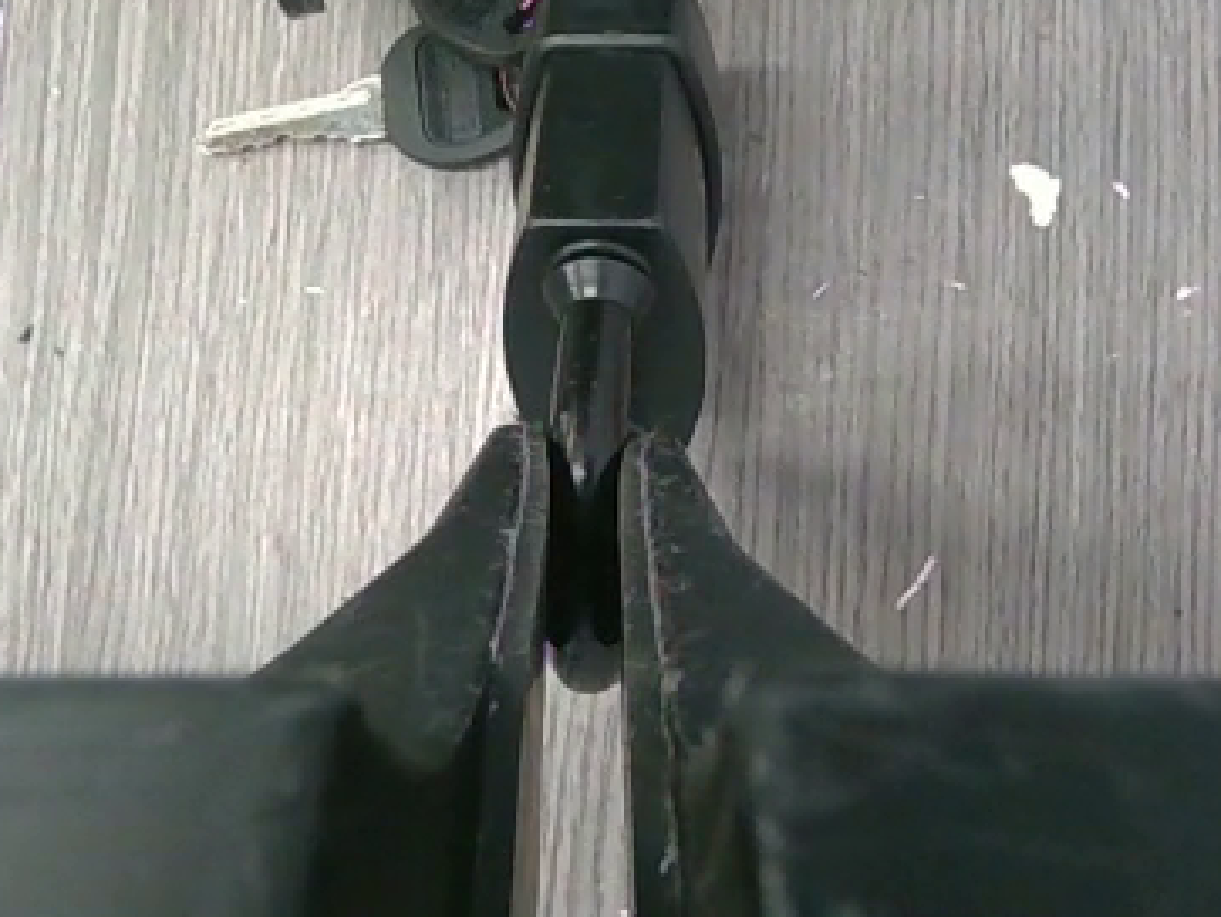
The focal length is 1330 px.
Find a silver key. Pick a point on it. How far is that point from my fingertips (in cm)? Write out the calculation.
Where the fingertips would meet: pixel (586, 460), depth ≈ 14.9 cm
Silver key: pixel (349, 116), depth ≈ 23.4 cm
Ahead = object depth − fingertip depth = 23.4 − 14.9 = 8.5 cm
Right of the fingertips ≈ -4.3 cm
Down from the fingertips ≈ -5.1 cm
Total distance = √(ahead² + right² + down²) = √(8.5² + (-4.3)² + (-5.1)²) = 10.8 cm
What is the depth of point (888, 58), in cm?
21.8
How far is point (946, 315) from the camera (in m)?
0.212
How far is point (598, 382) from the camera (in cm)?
14.3
